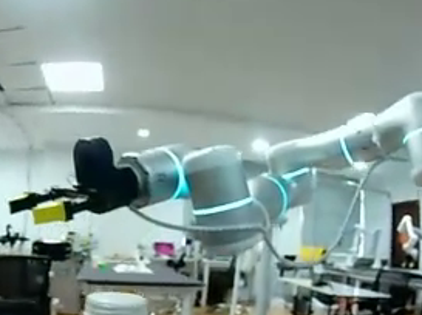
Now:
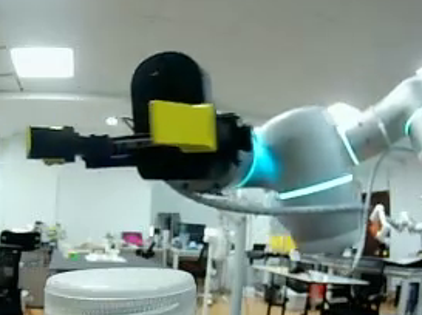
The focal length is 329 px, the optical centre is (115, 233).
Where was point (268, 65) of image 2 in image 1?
[292, 77]
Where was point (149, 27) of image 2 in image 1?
[173, 42]
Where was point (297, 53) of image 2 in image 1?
[321, 64]
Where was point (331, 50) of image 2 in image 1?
[354, 60]
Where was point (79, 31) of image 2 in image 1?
[106, 47]
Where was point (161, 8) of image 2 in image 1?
[184, 24]
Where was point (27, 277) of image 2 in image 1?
[57, 286]
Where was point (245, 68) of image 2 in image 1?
[270, 80]
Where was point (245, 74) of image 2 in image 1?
[270, 86]
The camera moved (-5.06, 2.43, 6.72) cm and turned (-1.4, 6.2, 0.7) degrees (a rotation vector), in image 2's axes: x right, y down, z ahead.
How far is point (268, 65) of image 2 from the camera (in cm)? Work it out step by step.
Same point in image 1: (292, 77)
Lens distortion: too large to triangulate
Depth ≈ 212.0 cm
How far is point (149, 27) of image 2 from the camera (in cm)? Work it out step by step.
Same point in image 1: (173, 42)
Lens distortion: too large to triangulate
Depth ≈ 182.0 cm
